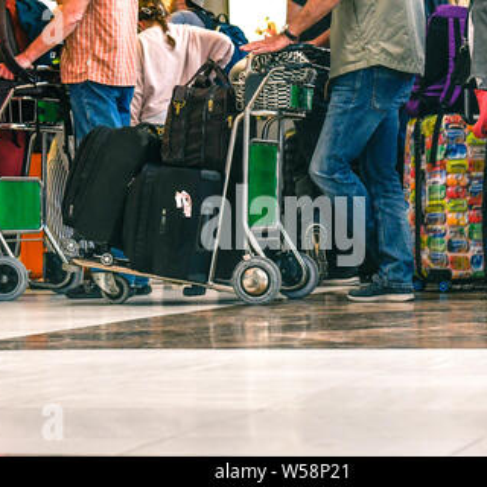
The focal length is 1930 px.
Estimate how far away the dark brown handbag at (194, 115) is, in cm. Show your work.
Endpoints: (213, 61), (189, 168)
True size ≈ 39.2 cm
Size in pixels = √((213 - 189)² + (168 - 61)²) = 110 px
Depth = focal length × true size / size in pixels = 1930 × 39.2 / 110 = 687.8 cm
